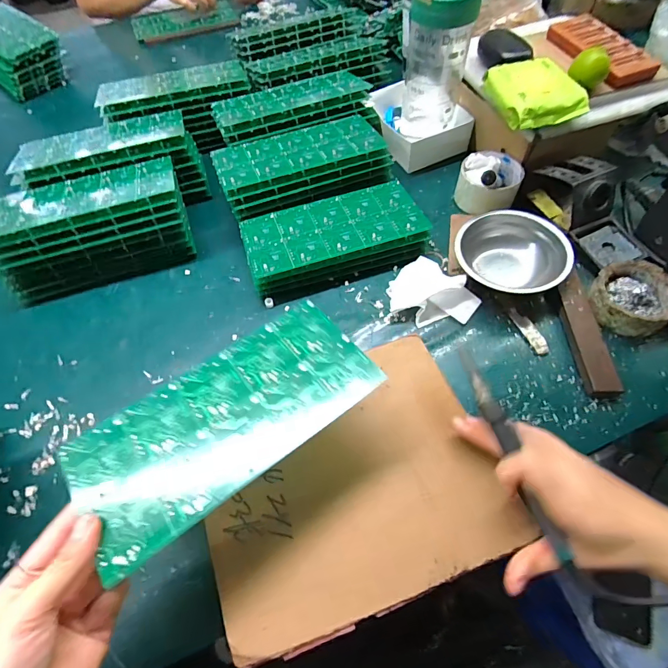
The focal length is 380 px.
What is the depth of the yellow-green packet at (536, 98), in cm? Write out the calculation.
Edges: (483, 93), (588, 94)
Physical size: about 13.2 cm
Size in the image = sqrt((588 - 483)^2 + (94 - 93)^2) = 105 px
Distance = focal length * physical size / size in the image = 380 * 13.2 / 105 = 47.8 cm
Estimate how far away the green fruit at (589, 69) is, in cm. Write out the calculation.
Edges: (606, 50), (577, 83)
Physical size: about 5.5 cm
Size in the image = sqrt((606 - 577)^2 + (83 - 50)^2) = 44 px
Distance = focal length * physical size / size in the image = 380 * 5.5 / 44 = 47.5 cm
